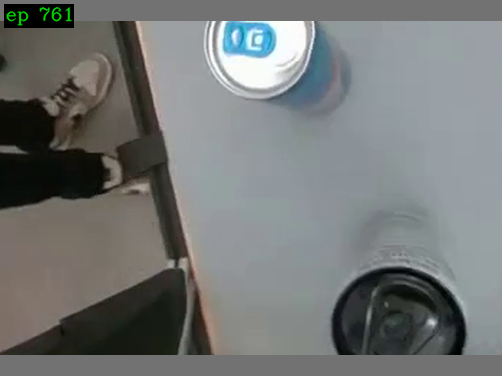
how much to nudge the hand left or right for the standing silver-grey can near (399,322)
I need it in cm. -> The TCP must translate sideways to align with the standing silver-grey can near (399,322), by 3.5 cm to the right.
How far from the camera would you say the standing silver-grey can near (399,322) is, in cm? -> The depth of the standing silver-grey can near (399,322) is 19.7 cm.
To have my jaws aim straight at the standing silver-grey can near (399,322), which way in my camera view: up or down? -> To point right at the standing silver-grey can near (399,322), the image-frame shift for the gripper is down.
